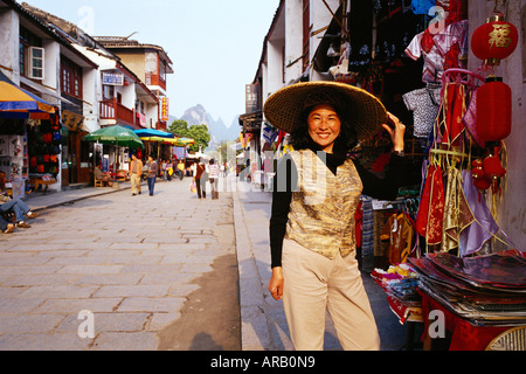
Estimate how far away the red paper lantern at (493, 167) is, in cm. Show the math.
Edge pixels: (493, 155), (493, 179)
Real span ~ 16.7 cm
Apparent span = 179 - 155 = 24 px
Focal length ~ 390 px
Depth = focal length * real span / apparent span = 390 * 16.7 / 24 = 271.4 cm
